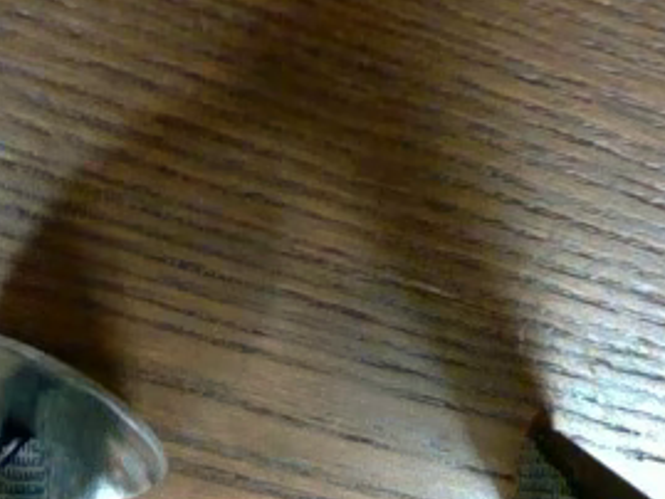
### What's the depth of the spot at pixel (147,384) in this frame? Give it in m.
0.092 m

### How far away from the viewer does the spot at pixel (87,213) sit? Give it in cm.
8.2 cm

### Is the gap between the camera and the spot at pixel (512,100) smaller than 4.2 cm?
No

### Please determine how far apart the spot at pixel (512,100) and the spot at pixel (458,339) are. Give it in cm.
2.8 cm

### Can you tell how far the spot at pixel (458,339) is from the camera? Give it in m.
0.091 m

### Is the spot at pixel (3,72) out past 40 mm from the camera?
Yes

